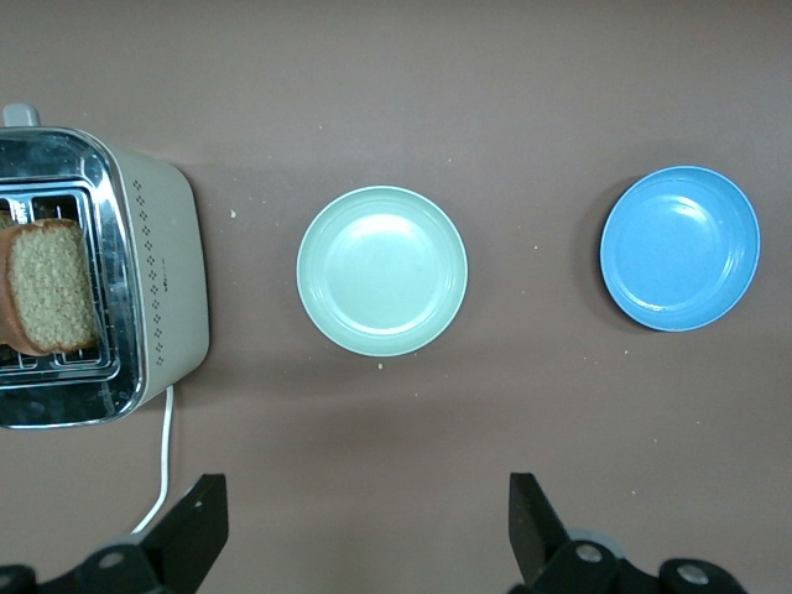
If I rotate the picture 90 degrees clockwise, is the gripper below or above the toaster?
below
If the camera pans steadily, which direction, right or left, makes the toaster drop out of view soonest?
right
